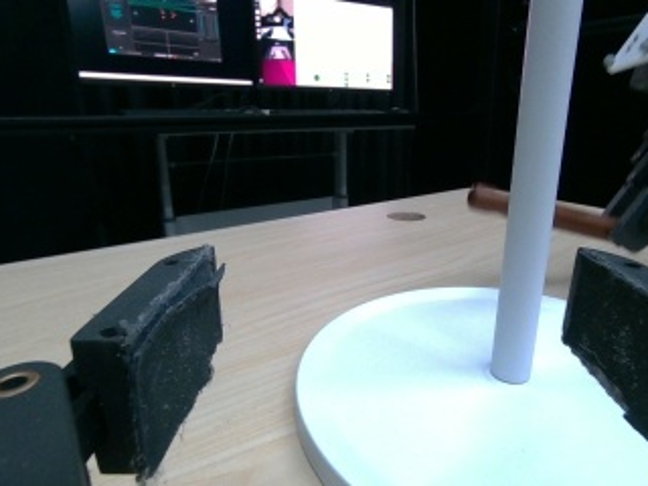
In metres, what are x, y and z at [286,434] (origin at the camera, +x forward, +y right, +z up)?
(0.193, -0.016, -0.084)

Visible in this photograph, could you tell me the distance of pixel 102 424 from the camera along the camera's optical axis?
0.067 meters

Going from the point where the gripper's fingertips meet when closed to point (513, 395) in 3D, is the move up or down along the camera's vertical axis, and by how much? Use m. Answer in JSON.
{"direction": "down", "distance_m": 0.063}

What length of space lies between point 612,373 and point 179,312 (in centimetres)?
8.3

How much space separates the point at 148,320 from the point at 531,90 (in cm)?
17.1

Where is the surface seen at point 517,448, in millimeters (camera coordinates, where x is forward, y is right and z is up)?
(167, 76, -81)

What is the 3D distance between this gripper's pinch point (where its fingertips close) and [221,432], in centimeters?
12.9

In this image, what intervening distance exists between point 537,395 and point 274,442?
12.1 cm

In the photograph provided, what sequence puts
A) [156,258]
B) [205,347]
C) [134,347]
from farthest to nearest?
[156,258] > [205,347] > [134,347]

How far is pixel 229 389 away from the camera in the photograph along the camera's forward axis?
22.5 cm

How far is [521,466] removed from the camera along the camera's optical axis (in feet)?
0.518

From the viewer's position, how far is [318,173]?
1.601m

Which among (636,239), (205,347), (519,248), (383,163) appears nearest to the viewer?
(205,347)

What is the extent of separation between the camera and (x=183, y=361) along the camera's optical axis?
0.080 m

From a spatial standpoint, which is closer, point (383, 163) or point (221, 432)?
point (221, 432)

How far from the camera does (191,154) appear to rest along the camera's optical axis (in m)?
1.422

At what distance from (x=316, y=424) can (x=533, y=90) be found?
16.3 cm

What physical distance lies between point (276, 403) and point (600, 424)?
0.144 m

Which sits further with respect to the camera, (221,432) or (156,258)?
(156,258)

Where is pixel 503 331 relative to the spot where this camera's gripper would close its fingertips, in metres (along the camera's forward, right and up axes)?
(0.091, 0.068, -0.034)

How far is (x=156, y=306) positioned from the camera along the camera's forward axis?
7.2 centimetres

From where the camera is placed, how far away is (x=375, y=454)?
16.5 centimetres

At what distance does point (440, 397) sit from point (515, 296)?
0.189ft

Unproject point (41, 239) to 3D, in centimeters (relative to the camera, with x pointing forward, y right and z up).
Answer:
(129.5, -79.6, 0.9)

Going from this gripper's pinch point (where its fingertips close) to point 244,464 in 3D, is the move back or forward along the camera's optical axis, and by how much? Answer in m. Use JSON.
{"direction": "forward", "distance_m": 0.066}

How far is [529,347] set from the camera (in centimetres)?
20.0

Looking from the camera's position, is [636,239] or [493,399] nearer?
[493,399]
